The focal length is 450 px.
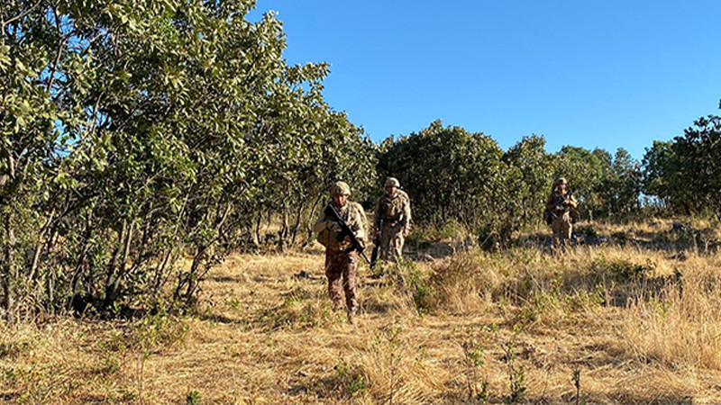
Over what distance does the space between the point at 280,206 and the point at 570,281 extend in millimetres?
8466

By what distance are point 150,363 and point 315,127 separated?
300 cm

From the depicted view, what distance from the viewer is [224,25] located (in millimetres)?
4266

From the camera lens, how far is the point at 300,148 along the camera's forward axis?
5375 mm

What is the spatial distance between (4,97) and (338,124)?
138 inches

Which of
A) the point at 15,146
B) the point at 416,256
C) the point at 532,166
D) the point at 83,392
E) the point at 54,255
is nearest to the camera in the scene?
the point at 83,392

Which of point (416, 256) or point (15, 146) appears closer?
point (15, 146)

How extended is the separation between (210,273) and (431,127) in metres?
9.48

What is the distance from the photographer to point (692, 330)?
3705mm

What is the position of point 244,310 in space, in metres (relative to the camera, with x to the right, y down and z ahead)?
(-1.46, 1.37, 5.64)

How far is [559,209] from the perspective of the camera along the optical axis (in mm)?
8867

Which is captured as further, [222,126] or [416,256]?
[416,256]

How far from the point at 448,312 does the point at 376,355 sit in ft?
7.36

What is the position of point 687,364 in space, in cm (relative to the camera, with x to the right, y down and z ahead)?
(242, 120, 332)

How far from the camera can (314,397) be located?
3049 mm

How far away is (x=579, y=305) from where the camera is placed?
16.7ft

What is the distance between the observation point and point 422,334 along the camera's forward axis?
4.54 metres

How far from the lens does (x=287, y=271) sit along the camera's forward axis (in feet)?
29.0

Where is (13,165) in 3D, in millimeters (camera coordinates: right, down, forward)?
(-2571, -278, 3330)

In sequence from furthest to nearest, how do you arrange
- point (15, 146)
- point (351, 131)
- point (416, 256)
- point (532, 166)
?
point (532, 166)
point (351, 131)
point (416, 256)
point (15, 146)

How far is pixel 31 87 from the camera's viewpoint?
9.86 feet

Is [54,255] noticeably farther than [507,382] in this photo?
Yes

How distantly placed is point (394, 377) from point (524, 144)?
16435 mm
